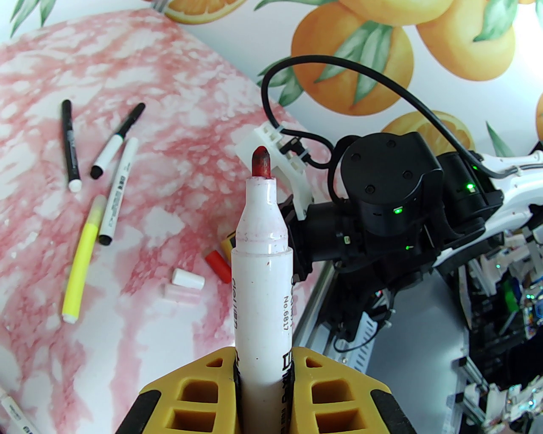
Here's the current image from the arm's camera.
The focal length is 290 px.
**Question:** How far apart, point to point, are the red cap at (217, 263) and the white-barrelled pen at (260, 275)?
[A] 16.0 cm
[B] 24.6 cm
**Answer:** B

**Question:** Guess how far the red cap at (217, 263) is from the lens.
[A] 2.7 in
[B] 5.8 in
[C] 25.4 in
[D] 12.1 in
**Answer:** D

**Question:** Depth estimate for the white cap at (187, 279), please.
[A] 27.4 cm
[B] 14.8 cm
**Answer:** A

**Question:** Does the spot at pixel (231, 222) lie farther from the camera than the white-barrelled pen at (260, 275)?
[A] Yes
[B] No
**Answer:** A

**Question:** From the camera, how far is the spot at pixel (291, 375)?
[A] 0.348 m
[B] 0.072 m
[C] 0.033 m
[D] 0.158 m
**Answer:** B

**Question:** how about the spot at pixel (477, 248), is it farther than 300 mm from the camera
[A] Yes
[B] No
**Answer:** A

